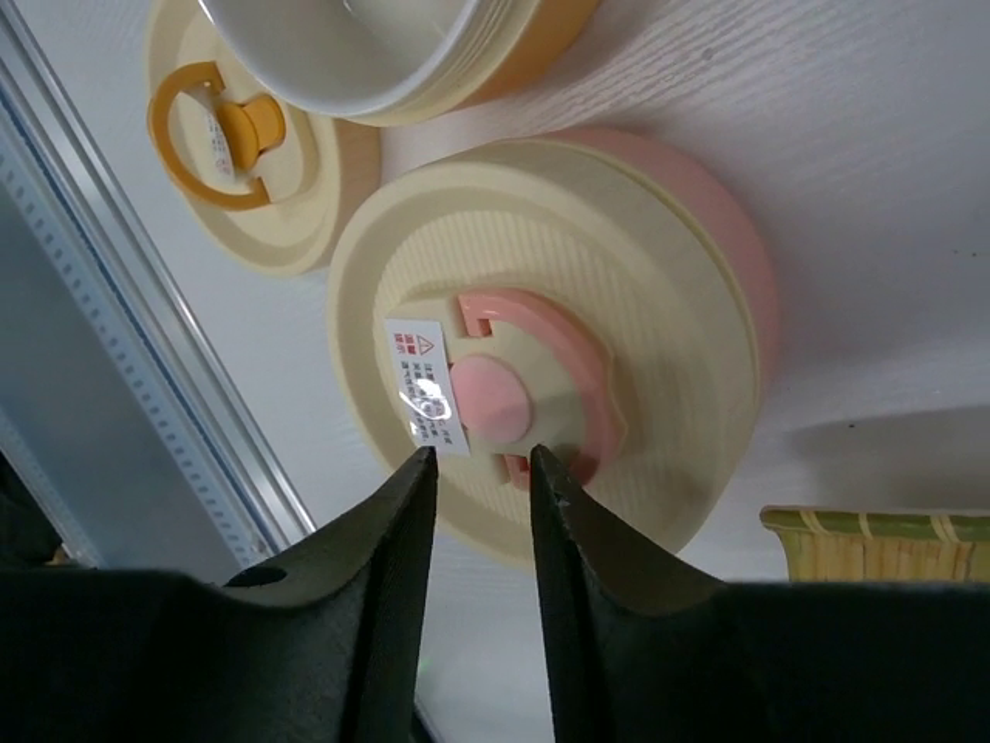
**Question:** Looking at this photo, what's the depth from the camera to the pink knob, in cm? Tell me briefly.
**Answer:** 14.9 cm or so.

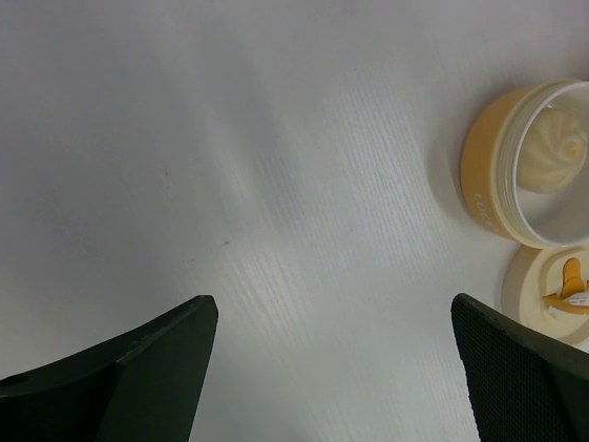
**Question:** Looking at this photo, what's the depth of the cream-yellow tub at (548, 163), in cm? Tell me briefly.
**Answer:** 27.7 cm or so.

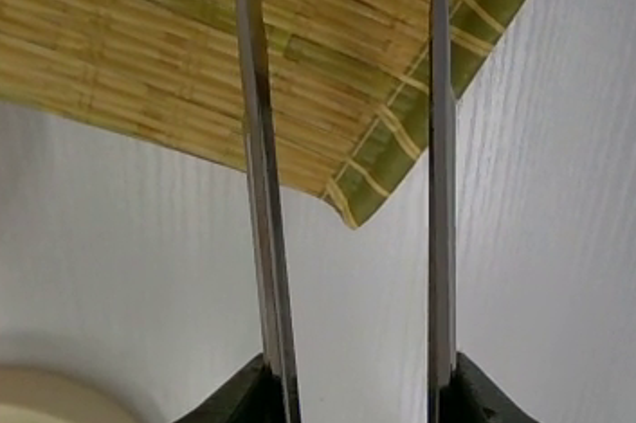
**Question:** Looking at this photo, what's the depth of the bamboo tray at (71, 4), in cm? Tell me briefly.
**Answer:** 18.8 cm or so.

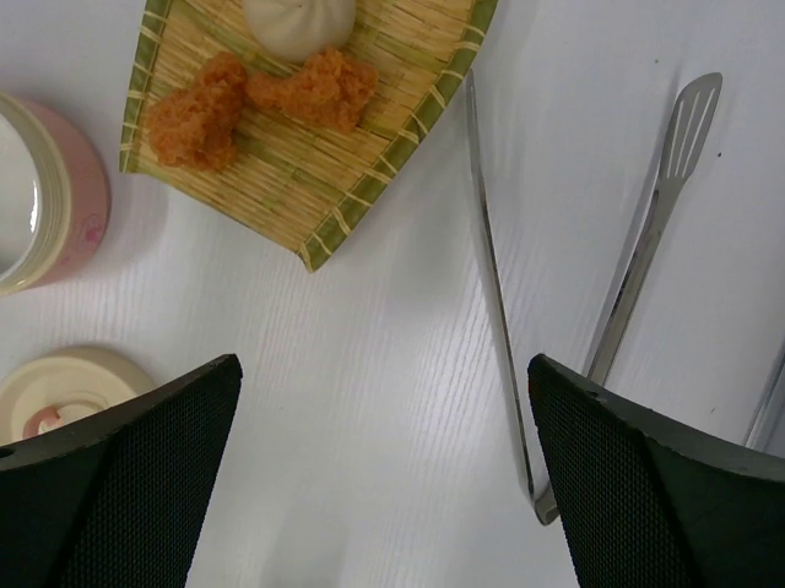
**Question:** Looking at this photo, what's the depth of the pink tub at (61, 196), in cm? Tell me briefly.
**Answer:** 25.4 cm or so.

